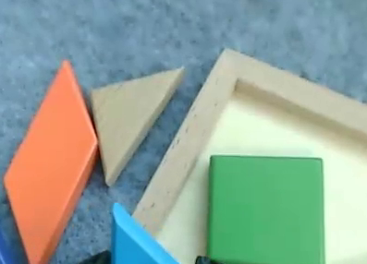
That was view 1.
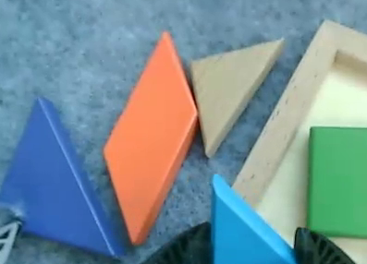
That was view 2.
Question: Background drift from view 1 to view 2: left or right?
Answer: right

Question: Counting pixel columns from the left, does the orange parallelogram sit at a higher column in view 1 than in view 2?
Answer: no

